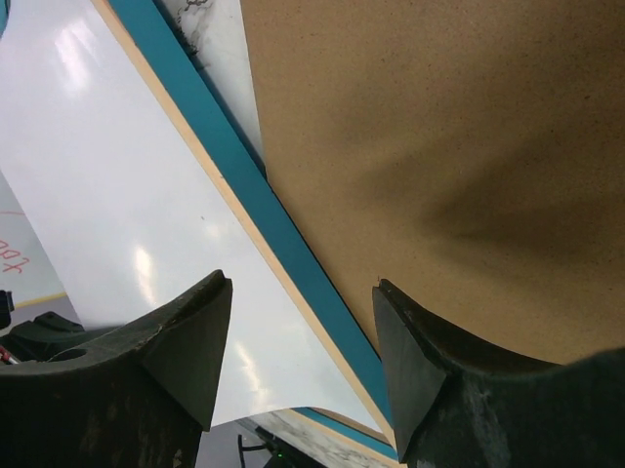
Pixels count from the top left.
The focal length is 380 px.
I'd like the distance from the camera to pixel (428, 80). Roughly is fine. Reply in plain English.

Looks like 5 in.

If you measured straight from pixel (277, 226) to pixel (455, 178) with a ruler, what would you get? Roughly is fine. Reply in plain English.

Estimated: 4 in.

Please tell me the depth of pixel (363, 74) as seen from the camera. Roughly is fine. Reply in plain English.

Close to 5 in.

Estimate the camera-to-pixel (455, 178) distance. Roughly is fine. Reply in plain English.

That's 5 in.

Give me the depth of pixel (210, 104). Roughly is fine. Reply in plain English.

Roughly 8 in from the viewpoint.

